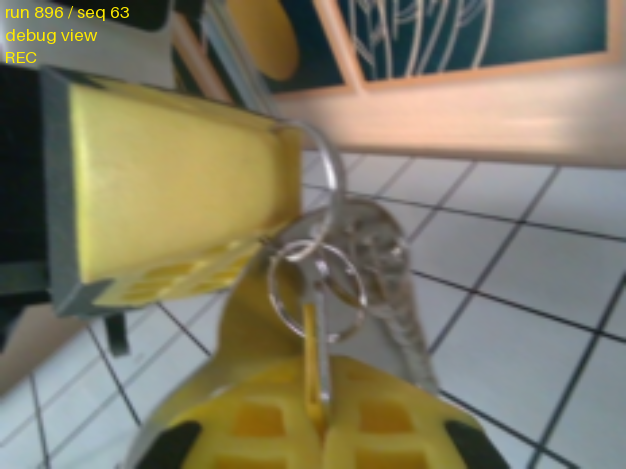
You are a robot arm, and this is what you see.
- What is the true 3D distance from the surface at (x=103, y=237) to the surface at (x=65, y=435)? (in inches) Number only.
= 20.6
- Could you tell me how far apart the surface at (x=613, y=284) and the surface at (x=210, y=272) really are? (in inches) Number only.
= 13.8
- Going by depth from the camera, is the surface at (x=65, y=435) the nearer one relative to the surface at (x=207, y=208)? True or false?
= False.
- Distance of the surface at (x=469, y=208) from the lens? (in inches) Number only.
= 17.6
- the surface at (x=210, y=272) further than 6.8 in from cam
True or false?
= False.
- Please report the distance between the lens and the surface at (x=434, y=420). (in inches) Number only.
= 2.5
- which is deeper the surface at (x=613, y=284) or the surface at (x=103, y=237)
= surface at (x=613, y=284)
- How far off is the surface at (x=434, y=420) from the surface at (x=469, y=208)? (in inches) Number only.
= 16.6
